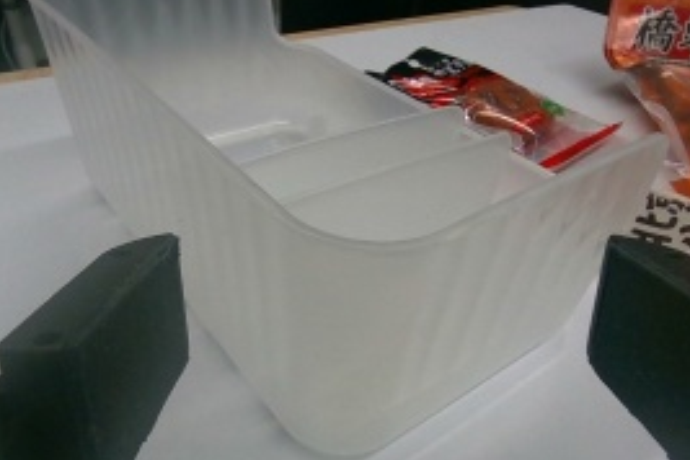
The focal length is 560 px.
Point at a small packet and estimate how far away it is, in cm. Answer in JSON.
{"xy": [554, 135], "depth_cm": 34.8}
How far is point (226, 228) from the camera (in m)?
0.14
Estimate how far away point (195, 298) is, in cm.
20.0
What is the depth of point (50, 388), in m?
0.07
